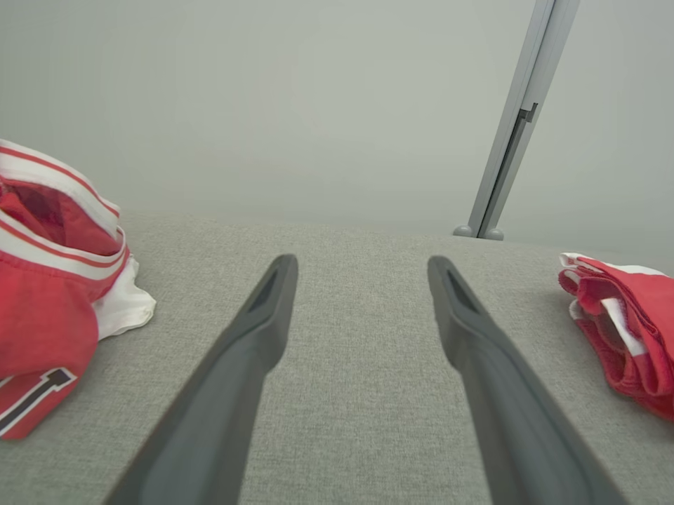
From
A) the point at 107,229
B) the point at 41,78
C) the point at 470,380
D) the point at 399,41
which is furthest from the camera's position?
the point at 41,78

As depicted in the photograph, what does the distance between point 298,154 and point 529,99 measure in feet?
1.432

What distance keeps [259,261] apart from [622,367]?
1.023 ft

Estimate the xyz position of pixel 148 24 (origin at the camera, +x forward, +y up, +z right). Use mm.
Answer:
(572, 374, -309)

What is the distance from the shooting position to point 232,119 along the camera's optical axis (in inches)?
25.33

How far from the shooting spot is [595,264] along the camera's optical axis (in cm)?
25.0

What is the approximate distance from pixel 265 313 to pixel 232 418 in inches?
0.96

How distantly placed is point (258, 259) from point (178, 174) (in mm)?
468

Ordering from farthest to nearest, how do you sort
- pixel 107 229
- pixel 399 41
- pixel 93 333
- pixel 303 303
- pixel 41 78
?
pixel 41 78
pixel 399 41
pixel 303 303
pixel 107 229
pixel 93 333

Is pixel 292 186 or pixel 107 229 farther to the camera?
pixel 292 186

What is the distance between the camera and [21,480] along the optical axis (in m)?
0.176

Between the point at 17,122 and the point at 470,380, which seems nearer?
the point at 470,380

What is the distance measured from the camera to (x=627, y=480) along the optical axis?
7.01 inches

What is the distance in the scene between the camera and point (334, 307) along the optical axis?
28.6cm

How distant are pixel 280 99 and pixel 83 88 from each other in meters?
0.354

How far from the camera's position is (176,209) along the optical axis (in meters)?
0.753

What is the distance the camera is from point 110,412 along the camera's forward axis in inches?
8.17

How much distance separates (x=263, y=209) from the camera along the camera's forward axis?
73.4 centimetres

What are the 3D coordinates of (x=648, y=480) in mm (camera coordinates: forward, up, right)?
(178, -134, 181)

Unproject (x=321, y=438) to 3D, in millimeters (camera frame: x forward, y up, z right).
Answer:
(197, -105, -9)

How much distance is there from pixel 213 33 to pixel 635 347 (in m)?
0.687

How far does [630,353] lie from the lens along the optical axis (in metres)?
0.207

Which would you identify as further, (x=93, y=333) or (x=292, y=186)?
(x=292, y=186)
